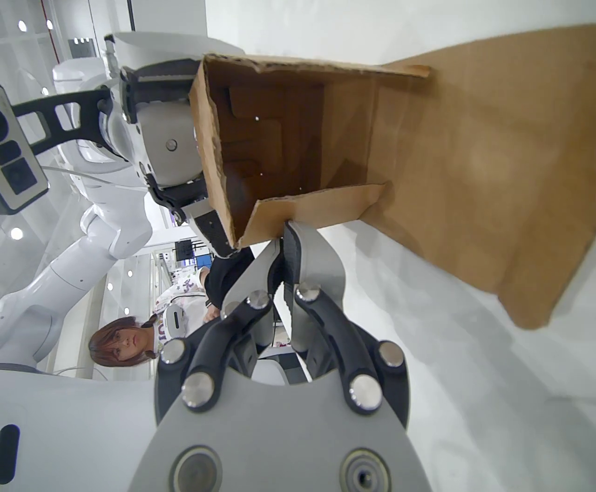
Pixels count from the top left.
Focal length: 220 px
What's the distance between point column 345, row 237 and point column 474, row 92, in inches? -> 4.0 in
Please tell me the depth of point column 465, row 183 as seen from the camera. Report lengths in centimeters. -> 7.8 cm
